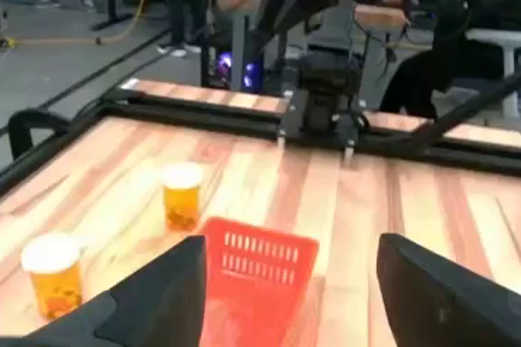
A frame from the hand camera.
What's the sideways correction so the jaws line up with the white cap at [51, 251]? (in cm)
left by 18.3

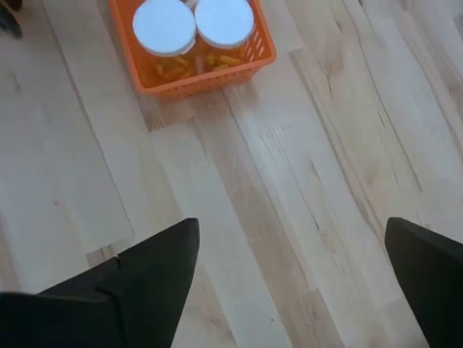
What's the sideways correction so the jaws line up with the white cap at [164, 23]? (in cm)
left by 8.4

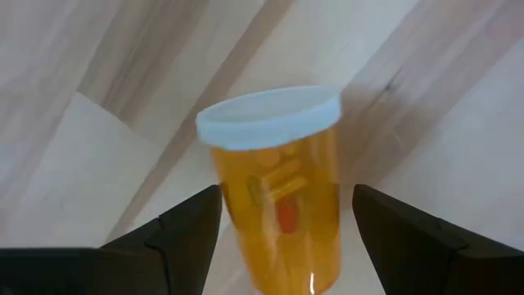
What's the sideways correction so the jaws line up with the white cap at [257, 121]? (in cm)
left by 1.2

